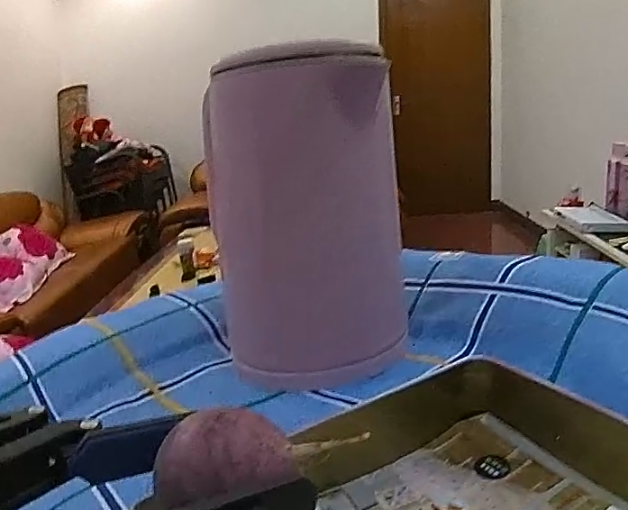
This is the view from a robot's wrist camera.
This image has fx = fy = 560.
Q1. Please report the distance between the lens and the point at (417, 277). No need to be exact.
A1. 0.5 m

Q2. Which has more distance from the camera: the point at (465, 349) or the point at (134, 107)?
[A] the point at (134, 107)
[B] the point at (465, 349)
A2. [A]

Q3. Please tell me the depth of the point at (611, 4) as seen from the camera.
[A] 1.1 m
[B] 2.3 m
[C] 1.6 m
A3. [B]

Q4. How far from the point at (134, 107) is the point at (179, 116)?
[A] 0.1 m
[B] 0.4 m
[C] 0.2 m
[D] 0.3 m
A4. [B]

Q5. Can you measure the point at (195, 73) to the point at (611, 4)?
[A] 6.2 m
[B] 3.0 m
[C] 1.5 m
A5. [B]

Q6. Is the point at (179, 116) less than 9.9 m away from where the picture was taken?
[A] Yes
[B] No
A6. [A]

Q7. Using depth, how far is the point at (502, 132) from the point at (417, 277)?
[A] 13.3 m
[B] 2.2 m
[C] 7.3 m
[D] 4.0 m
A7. [D]

